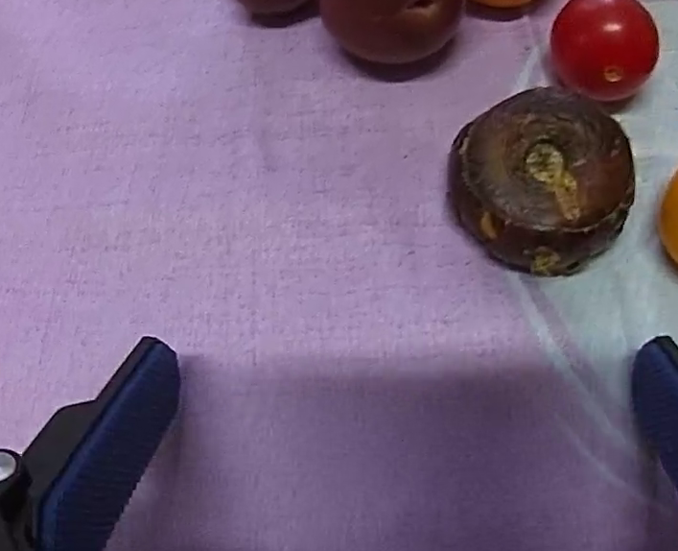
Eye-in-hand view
Prompt: The surface at column 466, row 540 vs the surface at column 32, row 259: is the first one nearer the camera? Reply YES or NO.
Response: YES.

Prompt: Does the brown chestnut-like fruit seen at column 541, row 182 fall at a range of less than 6.5 centimeters from the camera? Reply YES or NO.
Response: NO.

Prompt: Length of the straight line joining the brown chestnut-like fruit seen at column 541, row 182 and the surface at column 32, row 259? Reply in plain English.
Response: The direct distance between the brown chestnut-like fruit seen at column 541, row 182 and the surface at column 32, row 259 works out to 12.9 centimeters.

Prompt: How long would a straight line from the surface at column 90, row 108 to the surface at column 319, row 362 be? Reply in plain English.
Response: Measured point to point, the surface at column 90, row 108 and the surface at column 319, row 362 are 10.6 centimeters apart.

